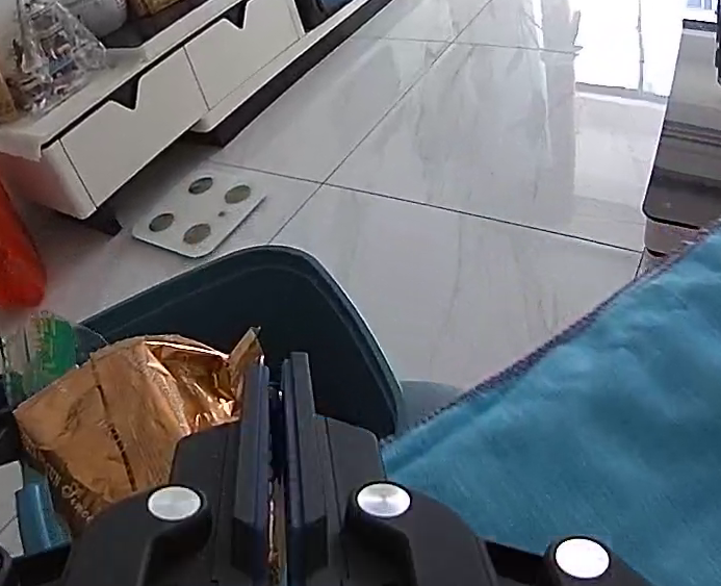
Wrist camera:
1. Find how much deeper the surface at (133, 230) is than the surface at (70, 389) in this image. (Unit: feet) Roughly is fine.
about 5 feet
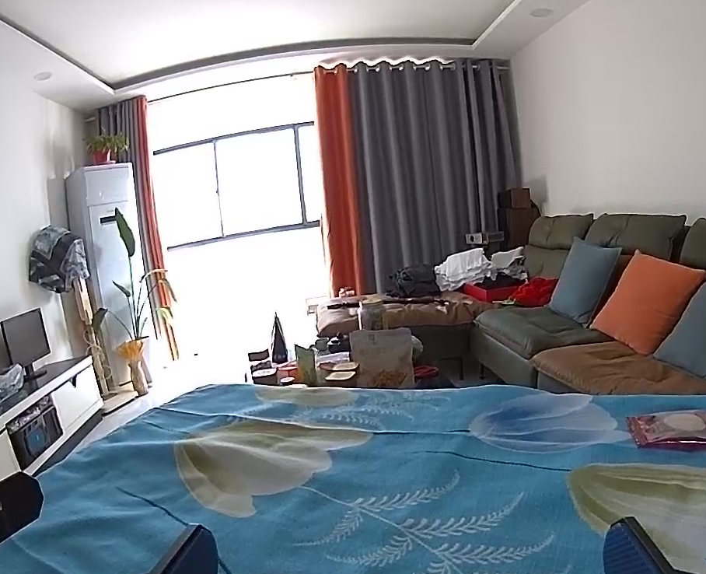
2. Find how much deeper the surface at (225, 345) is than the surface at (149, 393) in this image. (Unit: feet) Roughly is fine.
about 3 feet
